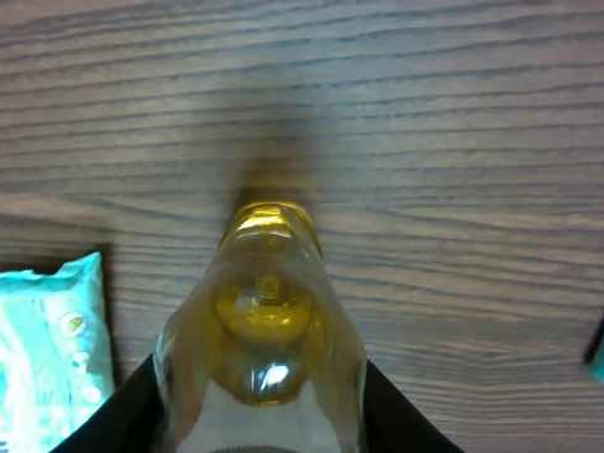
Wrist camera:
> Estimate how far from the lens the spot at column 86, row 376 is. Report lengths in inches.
7.2 inches
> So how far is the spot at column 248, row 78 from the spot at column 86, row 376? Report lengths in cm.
15.6 centimeters
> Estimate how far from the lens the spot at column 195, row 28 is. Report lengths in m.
0.175 meters
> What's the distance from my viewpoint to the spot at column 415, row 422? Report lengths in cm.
6.5 centimeters
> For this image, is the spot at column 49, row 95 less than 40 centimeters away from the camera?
yes
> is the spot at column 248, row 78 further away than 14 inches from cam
no
